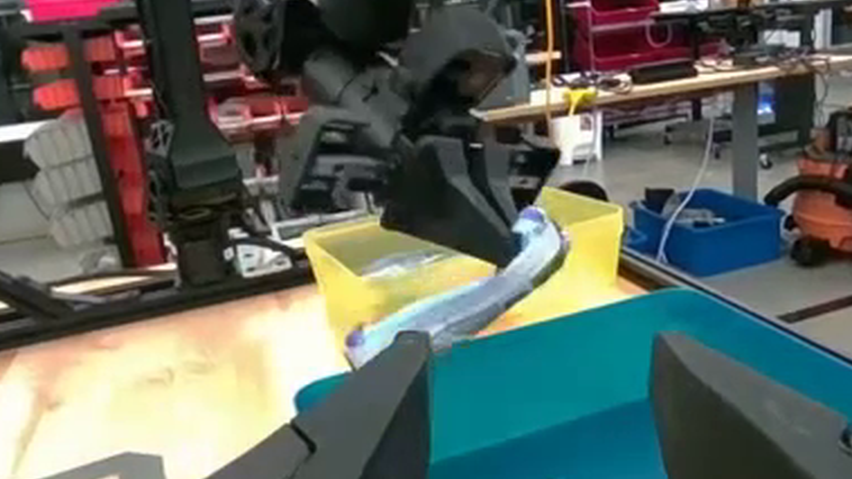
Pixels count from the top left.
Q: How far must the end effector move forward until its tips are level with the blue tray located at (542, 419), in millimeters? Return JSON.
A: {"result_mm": 285}
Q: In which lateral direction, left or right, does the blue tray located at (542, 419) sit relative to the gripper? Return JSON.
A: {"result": "right"}
